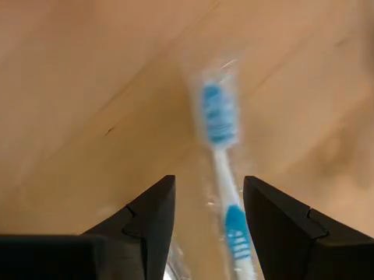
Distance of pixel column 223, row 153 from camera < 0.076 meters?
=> No
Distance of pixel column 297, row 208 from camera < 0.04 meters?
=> No
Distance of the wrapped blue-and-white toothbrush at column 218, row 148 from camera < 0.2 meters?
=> Yes
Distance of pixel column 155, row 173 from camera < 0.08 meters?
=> No
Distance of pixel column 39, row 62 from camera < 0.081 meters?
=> No
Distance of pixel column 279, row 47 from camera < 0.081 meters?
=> No
